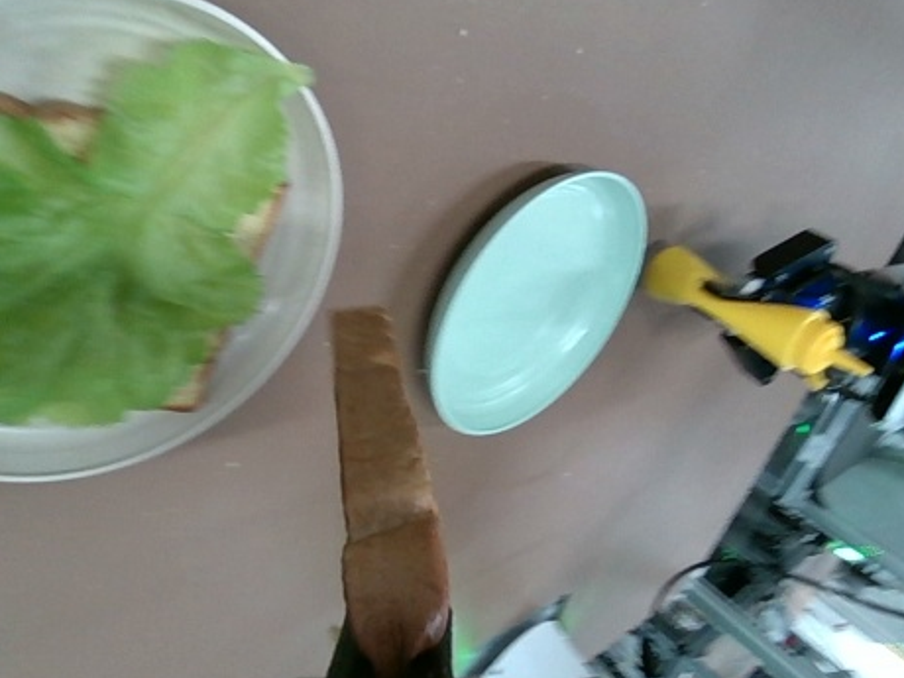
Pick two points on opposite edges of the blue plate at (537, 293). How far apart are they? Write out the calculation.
Real span ~ 19.9 cm
Edges: (454, 428), (610, 173)
Span in the image = sqrt((610 - 454)**2 + (428 - 173)**2) = 299 px
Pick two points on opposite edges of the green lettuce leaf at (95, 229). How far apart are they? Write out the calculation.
Real span ~ 14.1 cm
Edges: (52, 420), (134, 64)
Span in the image = sqrt((134 - 52)**2 + (420 - 64)**2) = 365 px
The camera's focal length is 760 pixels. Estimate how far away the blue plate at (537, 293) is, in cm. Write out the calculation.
Depth = focal length * real span / span in the image = 760 * 19.9 / 299 = 50.6 cm
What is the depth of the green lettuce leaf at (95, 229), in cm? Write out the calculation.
Depth = focal length * real span / span in the image = 760 * 14.1 / 365 = 29.4 cm
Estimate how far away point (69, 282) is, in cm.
27.7
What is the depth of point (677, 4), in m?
0.485
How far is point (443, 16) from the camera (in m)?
0.363
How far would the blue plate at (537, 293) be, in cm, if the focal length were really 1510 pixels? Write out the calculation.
Depth = focal length * real span / span in the image = 1510 * 19.9 / 299 = 100.5 cm
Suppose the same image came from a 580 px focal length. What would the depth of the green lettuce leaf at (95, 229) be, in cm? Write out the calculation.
Depth = focal length * real span / span in the image = 580 * 14.1 / 365 = 22.4 cm
